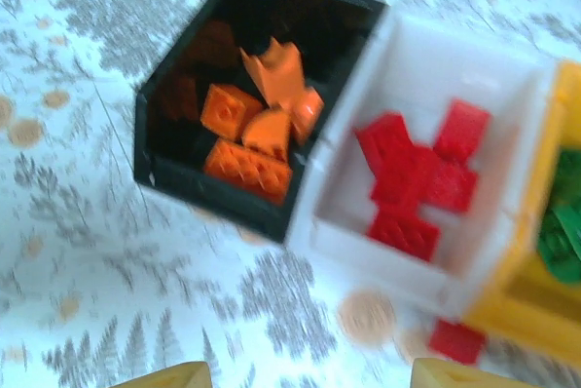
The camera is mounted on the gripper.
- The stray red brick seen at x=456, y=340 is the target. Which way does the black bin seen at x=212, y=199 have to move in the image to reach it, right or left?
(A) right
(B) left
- A
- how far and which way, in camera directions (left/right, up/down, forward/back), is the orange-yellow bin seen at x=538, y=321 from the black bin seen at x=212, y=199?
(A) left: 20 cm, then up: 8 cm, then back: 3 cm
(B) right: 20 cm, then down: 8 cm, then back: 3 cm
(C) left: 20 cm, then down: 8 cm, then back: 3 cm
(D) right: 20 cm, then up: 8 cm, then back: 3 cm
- B
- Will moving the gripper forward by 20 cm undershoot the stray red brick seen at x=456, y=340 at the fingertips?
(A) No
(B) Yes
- A
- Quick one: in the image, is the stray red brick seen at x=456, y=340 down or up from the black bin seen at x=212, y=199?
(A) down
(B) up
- A
